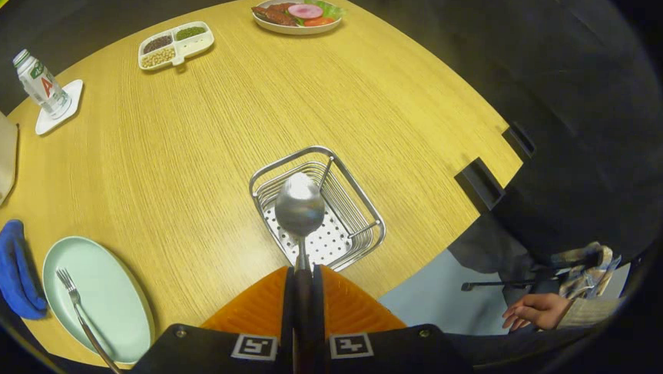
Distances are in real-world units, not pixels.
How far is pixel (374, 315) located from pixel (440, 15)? Estimated: 80.0 cm.
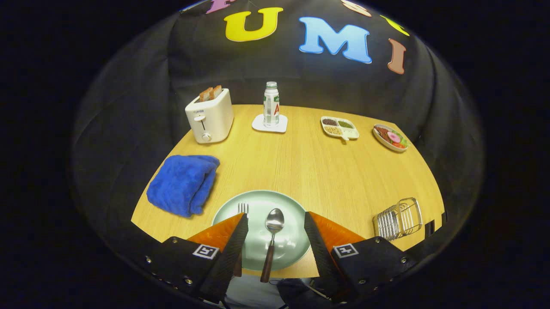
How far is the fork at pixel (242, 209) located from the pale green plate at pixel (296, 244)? Estimated: 14.4 cm.
